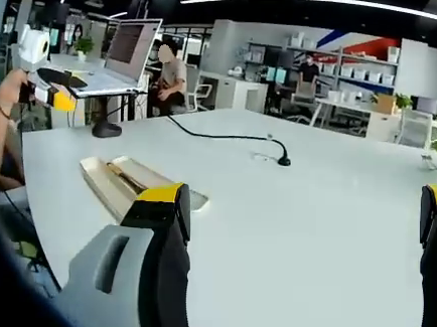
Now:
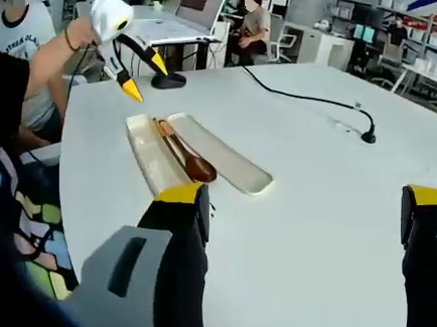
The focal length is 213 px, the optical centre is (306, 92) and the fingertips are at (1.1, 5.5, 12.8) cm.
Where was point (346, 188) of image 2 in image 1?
[273, 201]
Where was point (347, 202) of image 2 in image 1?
[277, 211]
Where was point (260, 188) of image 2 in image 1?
[199, 207]
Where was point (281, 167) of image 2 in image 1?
[215, 191]
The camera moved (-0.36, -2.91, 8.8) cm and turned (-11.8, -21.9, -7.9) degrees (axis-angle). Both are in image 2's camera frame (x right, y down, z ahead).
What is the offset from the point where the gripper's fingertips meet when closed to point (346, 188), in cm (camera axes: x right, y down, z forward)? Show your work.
Same point in image 1: (273, 201)
Lens distortion: large, but it has little effect on this depth
Without the rotation = (273, 201) rotated by (11.8, 21.9, 7.9) degrees = (344, 151)
Shift in y = 151 - 188 = -37 px
Pixels from centre = 151 - 92 = 59 px
Depth = (focal length * move down - pixels from centre * move ahead) / shift = (213 * (-2.91) - 59 * 8.8) / (-37) = (-619.83 - 519.2) / (-37) = -1139.03 / (-37) = 30.8 cm
Right of the camera ≈ 6.4 cm
Down from the camera ≈ 15.3 cm
Offset = (right, down, depth) - fingertips = (6.4, 15.3, 30.8) - (1.1, 5.5, 12.8) = (5.3, 9.8, 18.0) cm
Between the fingers? no
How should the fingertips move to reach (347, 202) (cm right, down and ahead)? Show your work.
Same point in image 1: (277, 211)
Lens distortion: large, but it has little effect on this depth
Without the rotation = (277, 211) rotated by (11.8, 21.9, 7.9) degrees = (346, 160)
Shift in y = 160 - 202 = -42 px
Pixels from centre = 160 - 92 = 68 px
Depth = (focal length * move down - pixels from centre * move ahead) / shift = (213 * (-2.91) - 68 * 8.8) / (-42) = (-619.83 - 598.4) / (-42) = -1218.23 / (-42) = 29.0 cm
Right of the camera ≈ 6.4 cm
Down from the camera ≈ 16.9 cm
Offset = (right, down, depth) - fingertips = (6.4, 16.9, 29.0) - (1.1, 5.5, 12.8) = (5.3, 11.4, 16.2) cm
Between the fingers? no
